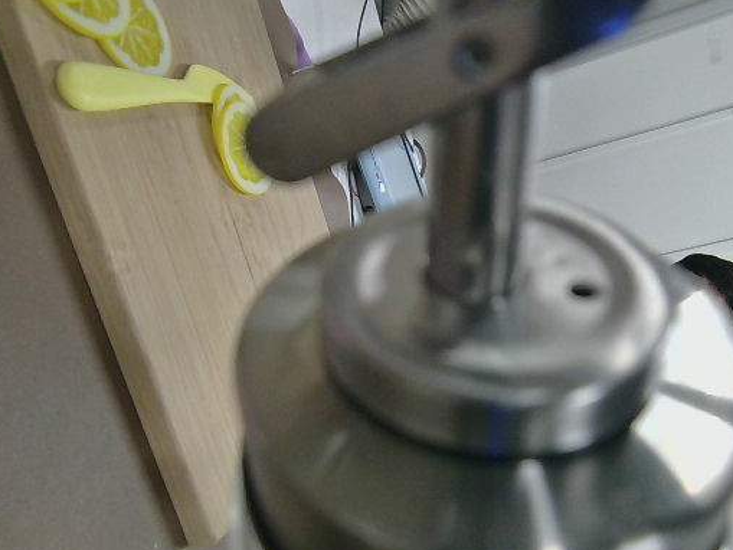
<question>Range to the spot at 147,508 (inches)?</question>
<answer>About 12.1 in.</answer>
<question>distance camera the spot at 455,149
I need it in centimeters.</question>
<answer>About 9.5 cm.</answer>
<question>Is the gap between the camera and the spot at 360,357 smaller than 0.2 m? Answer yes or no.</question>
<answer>Yes.</answer>
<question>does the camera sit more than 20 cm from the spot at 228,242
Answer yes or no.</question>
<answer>Yes.</answer>
